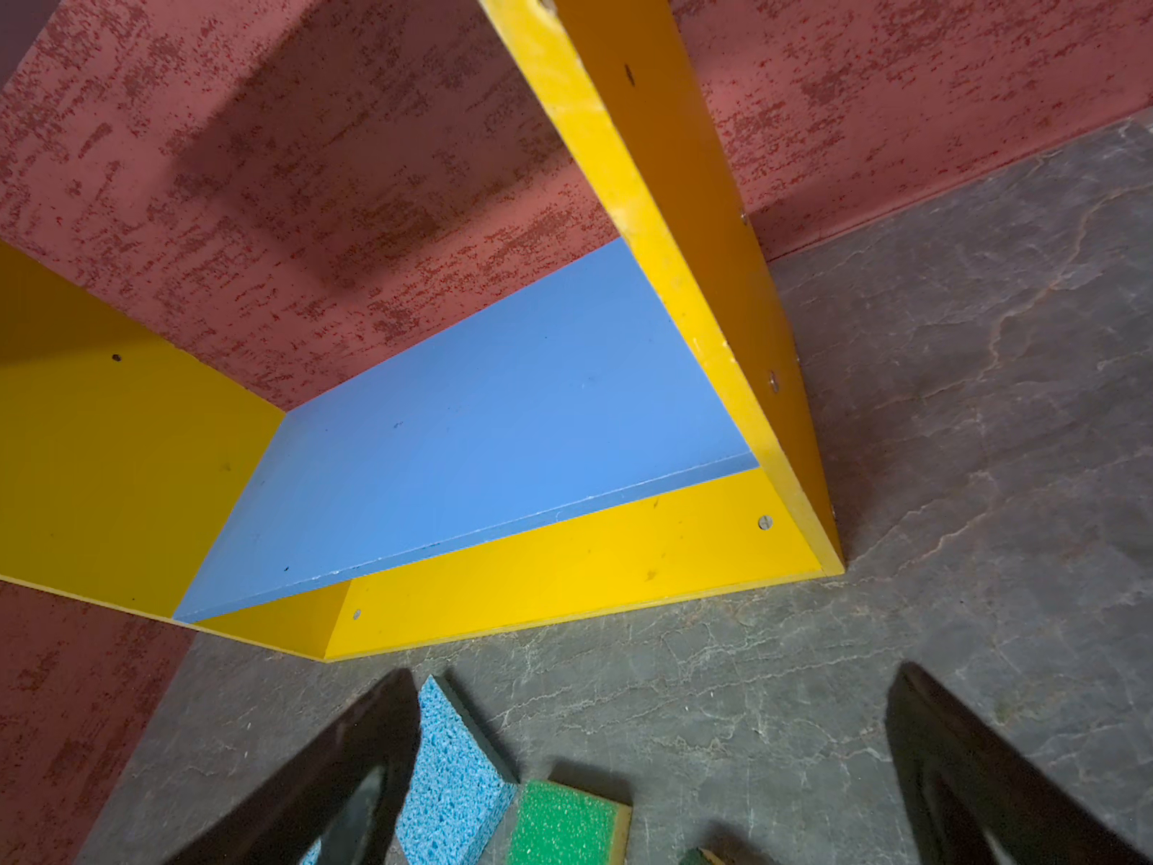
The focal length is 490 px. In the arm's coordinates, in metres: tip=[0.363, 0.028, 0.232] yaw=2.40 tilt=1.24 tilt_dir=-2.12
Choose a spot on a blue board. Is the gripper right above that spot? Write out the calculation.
Blue board: pixel (545, 416)
Spot straight below the gripper: (858, 804)
Error right in the image ≈ -0.100 m
Error up in the image ≈ 0.166 m
Image right, in the arm's axes = (cos(yaw), sin(yaw)) = (cos(2.40), sin(2.40)) = (-0.737, 0.675)
Image up, in the arm's axes = (-sin(yaw), cos(yaw)) = (-0.675, -0.737)
Move = error right · image right + error up · image up = -0.100 · (-0.737, 0.675) + 0.166 · (-0.675, -0.737) = (-0.038, -0.190) m
Target = tip + move = (0.363, 0.028) + (-0.038, -0.190) = (0.325, -0.162) m
Length of the move = √((-0.038)² + (-0.190)²) = 0.194 m
Lined up (within 0.02 m)? 0.194 ≥ 0.02, so no
